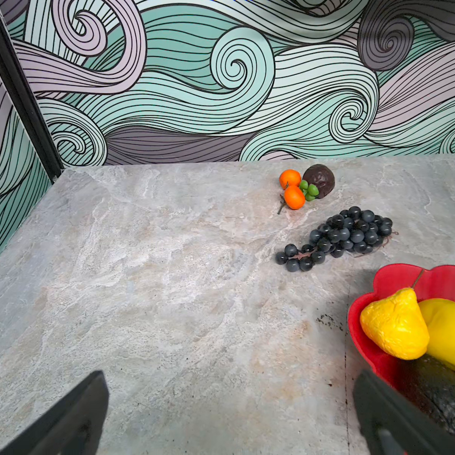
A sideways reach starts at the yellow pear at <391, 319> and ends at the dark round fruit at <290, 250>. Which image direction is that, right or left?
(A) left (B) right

(A) left

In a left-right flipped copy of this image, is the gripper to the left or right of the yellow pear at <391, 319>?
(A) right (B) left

(A) right

